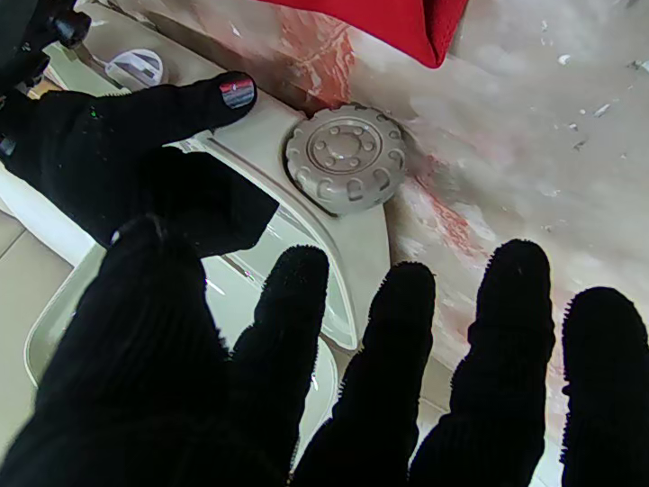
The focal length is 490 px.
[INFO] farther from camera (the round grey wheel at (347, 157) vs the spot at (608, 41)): The round grey wheel at (347, 157)
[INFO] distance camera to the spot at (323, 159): 22.1 centimeters
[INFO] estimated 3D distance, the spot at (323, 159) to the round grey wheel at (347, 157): 1.1 centimeters
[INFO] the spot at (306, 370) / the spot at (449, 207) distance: 15.7 centimeters
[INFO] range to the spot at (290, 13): 22.6 centimeters
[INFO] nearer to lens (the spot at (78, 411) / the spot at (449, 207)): The spot at (78, 411)
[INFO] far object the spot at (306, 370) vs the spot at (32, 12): The spot at (32, 12)
